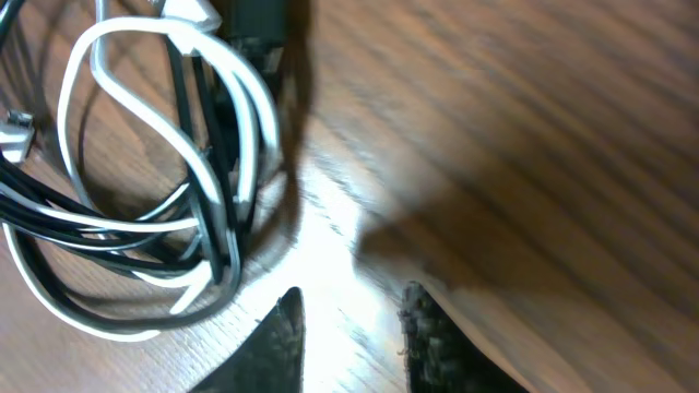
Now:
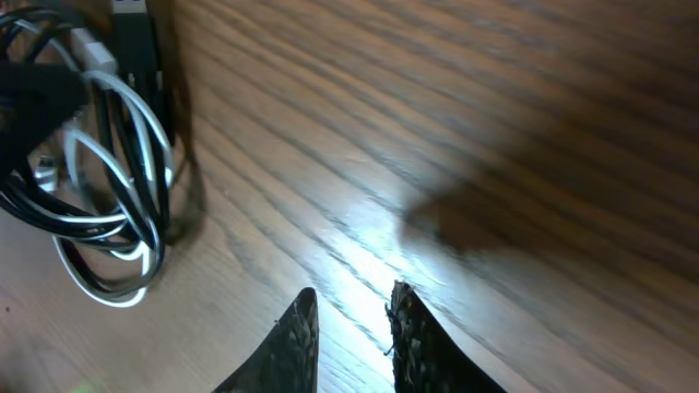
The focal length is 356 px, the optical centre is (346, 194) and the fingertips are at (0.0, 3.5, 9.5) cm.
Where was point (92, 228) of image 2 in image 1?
[95, 233]
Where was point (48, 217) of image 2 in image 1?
[21, 207]
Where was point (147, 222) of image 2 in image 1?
[230, 249]
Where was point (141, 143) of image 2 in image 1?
[239, 142]
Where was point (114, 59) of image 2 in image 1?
[218, 16]
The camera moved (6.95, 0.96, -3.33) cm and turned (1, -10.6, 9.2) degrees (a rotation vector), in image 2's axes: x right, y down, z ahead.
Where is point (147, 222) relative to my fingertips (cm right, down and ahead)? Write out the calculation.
In image 1: (230, 249)
Lens distortion: small
With the camera's turn undone = (230, 249) rotated by (-1, 10.6, -9.2) degrees = (309, 265)
Parallax in x = 309 - 147 = 162 px
Pixels from centre = 309 - 346 = -37 px
Depth = (focal length * move right - pixels from centre * move ahead) / parallax = (356 * 6.95 - (-37) * (-3.33)) / 162 = (2474.2 - 123.21) / 162 = 2350.99 / 162 = 14.5 cm
Right of the camera = (x - centre x) * depth / focal length = (147 - 346) * 14.5 / 356 = -8.1 cm
Down from the camera = (y - centre y) * depth / focal length = (222 - 194) * 14.5 / 356 = 1.1 cm
From the fingertips = (right, down, depth) - fingertips = (-8.1, 1.1, 14.5) - (0.0, 3.5, 9.5) = (-8.1, -2.4, 5.0) cm
Between the fingers? no
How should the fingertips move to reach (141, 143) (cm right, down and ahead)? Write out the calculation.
In image 1: (239, 142)
Lens distortion: small
With the camera's turn undone = (239, 142) rotated by (-1, 10.6, -9.2) degrees = (302, 162)
Parallax in x = 302 - 141 = 161 px
Pixels from centre = 302 - 346 = -44 px
Depth = (focal length * move right - pixels from centre * move ahead) / parallax = (356 * 6.95 - (-44) * (-3.33)) / 161 = (2474.2 - 146.52) / 161 = 2327.68 / 161 = 14.5 cm
Right of the camera = (x - centre x) * depth / focal length = (141 - 346) * 14.5 / 356 = -8.3 cm
Down from the camera = (y - centre y) * depth / focal length = (143 - 194) * 14.5 / 356 = -2.1 cm
From the fingertips = (right, down, depth) - fingertips = (-8.3, -2.1, 14.5) - (0.0, 3.5, 9.5) = (-8.3, -5.6, 5.0) cm
Between the fingers? no
